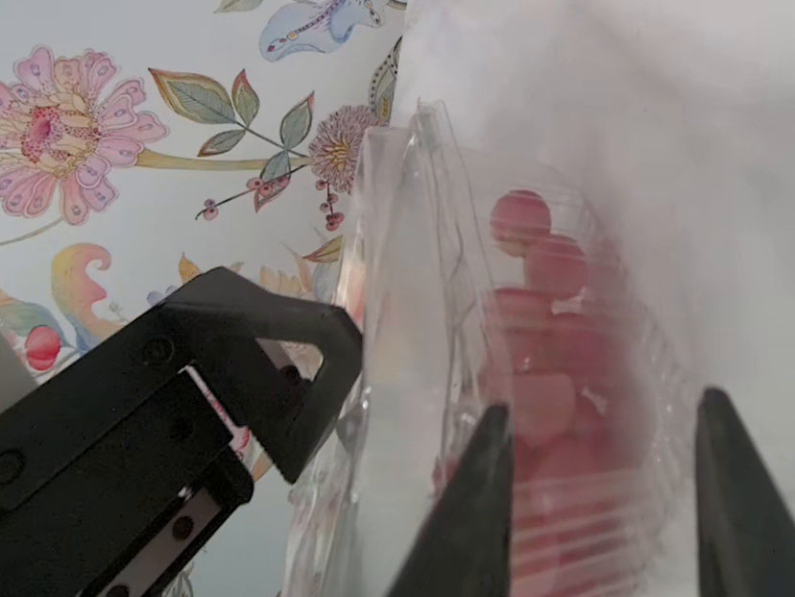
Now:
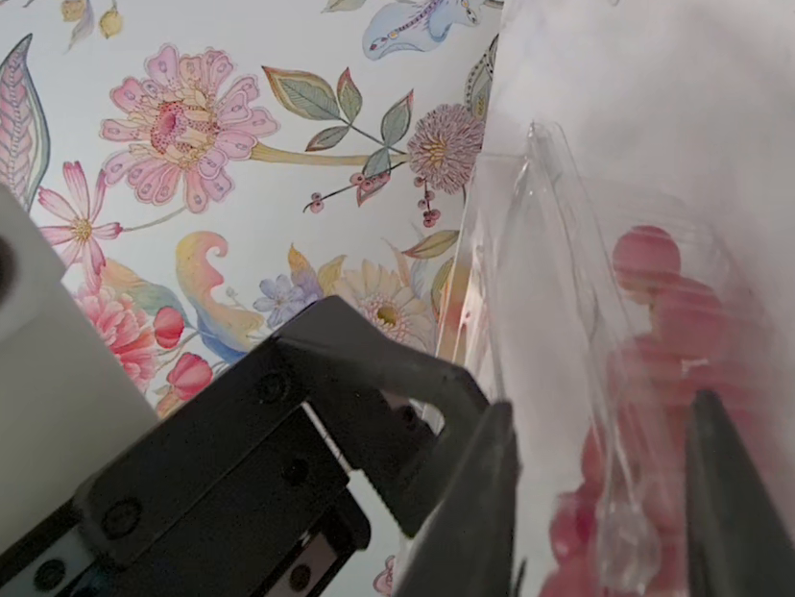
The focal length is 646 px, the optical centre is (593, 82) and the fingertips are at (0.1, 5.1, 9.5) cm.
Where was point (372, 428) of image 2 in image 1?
[255, 383]
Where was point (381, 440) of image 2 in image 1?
[265, 395]
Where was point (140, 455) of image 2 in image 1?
[21, 413]
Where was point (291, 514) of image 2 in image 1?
[174, 468]
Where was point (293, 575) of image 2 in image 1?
[176, 525]
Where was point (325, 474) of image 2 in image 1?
[209, 432]
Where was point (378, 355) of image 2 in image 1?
[261, 306]
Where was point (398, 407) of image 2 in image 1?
[283, 366]
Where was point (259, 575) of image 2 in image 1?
[142, 524]
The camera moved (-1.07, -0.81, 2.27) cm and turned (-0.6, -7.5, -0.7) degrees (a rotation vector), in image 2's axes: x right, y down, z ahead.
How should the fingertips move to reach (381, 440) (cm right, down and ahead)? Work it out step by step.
In image 1: (265, 395)
Lens distortion: small
Without the rotation = (265, 395) rotated by (0.6, 7.5, 0.7) degrees = (363, 367)
Parallax in y = 367 - 440 = -73 px
Pixels from centre = 367 - 82 = 285 px
Depth = (focal length * move down - pixels from centre * move ahead) / parallax = (646 * (-0.81) - 285 * 2.27) / (-73) = (-523.26 - 646.95) / (-73) = -1170.21 / (-73) = 16.0 cm
Right of the camera ~ -5.2 cm
Down from the camera ~ 8.3 cm
Offset = (right, down, depth) - fingertips = (-5.2, 8.3, 16.0) - (0.1, 5.1, 9.5) = (-5.3, 3.2, 6.5) cm
If I closed now, would that point be between the fingertips? no
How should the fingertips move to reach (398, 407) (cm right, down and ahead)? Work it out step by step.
In image 1: (283, 366)
Lens distortion: small
Without the rotation = (283, 366) rotated by (0.6, 7.5, 0.7) degrees = (379, 341)
Parallax in y = 341 - 407 = -66 px
Pixels from centre = 341 - 82 = 259 px
Depth = (focal length * move down - pixels from centre * move ahead) / parallax = (646 * (-0.81) - 259 * 2.27) / (-66) = (-523.26 - 587.93) / (-66) = -1111.19 / (-66) = 16.8 cm
Right of the camera ~ -5.1 cm
Down from the camera ~ 7.9 cm
Offset = (right, down, depth) - fingertips = (-5.1, 7.9, 16.8) - (0.1, 5.1, 9.5) = (-5.2, 2.8, 7.3) cm
If I closed now, would that point be between the fingertips? no
